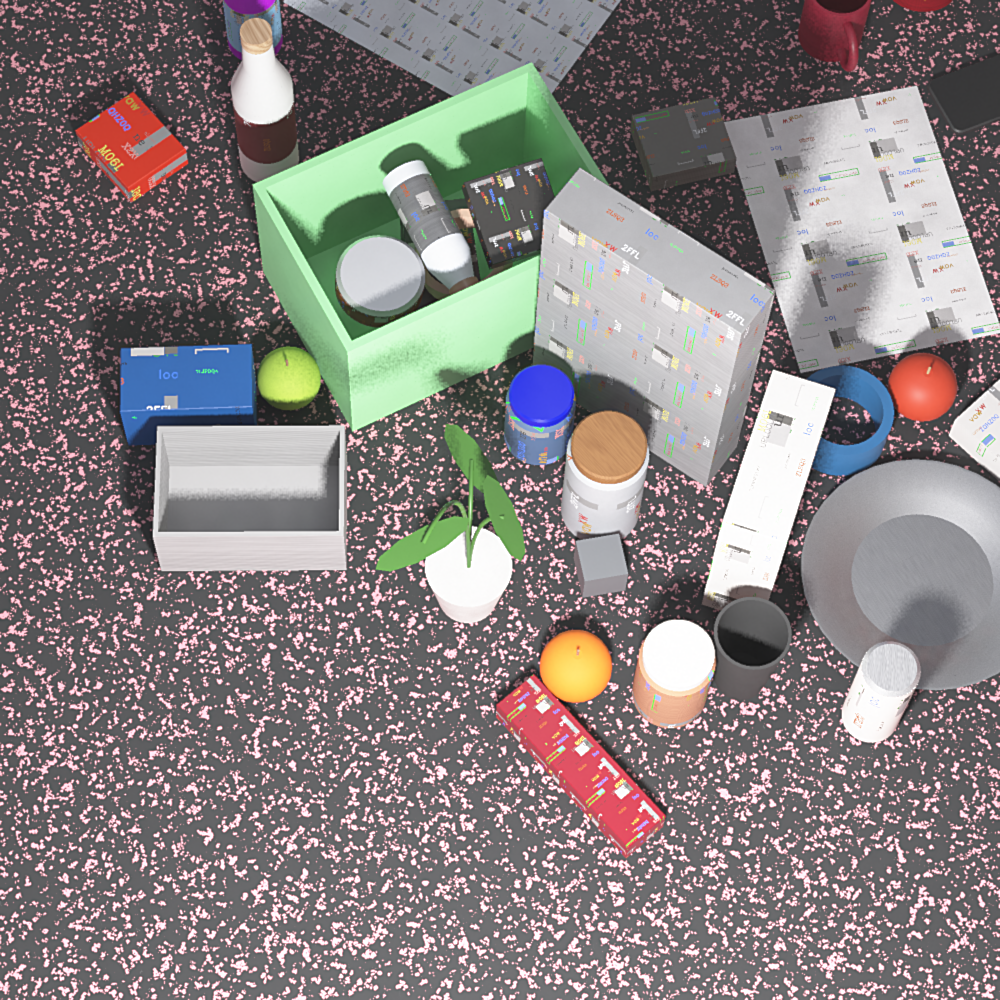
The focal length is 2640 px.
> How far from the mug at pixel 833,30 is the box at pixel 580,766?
0.83 meters.
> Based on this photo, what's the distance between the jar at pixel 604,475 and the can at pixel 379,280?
0.30 meters.
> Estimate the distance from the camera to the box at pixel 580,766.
2.41 meters.
